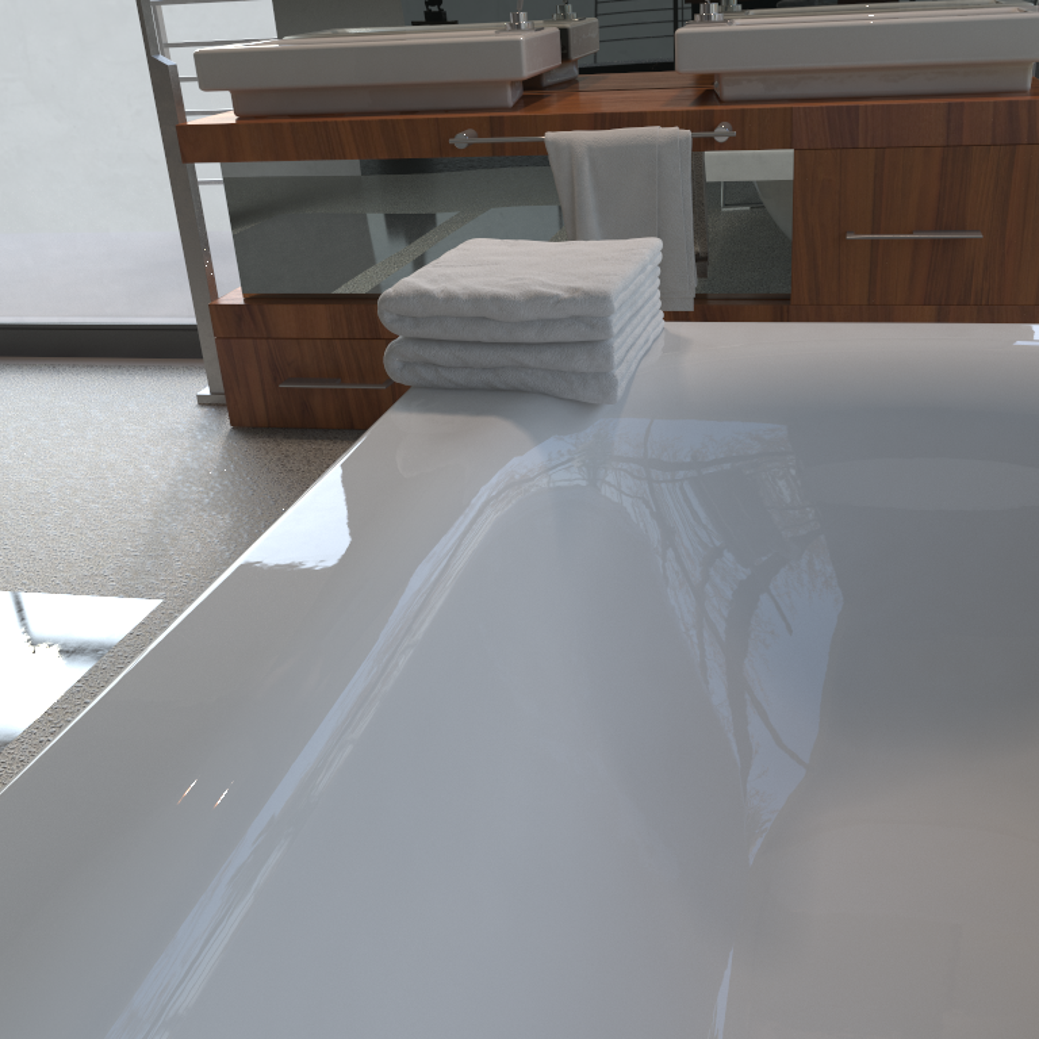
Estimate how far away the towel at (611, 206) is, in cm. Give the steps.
Opposite edges: (666, 127), (666, 310)
Physical size: about 37.3 cm
Size in the image = 310 - 127 = 183 px
Focal length: about 1200 px
Depth = focal length * physical size / size in the image = 1200 * 37.3 / 183 = 244.6 cm
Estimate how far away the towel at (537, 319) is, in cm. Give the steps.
Opposite edges: (380, 321), (662, 317)
Physical size: about 37.2 cm
Size in the image = sqrt((662 - 380)^2 + (321 - 317)^2) = 282 px
Depth = focal length * physical size / size in the image = 1200 * 37.2 / 282 = 158.3 cm
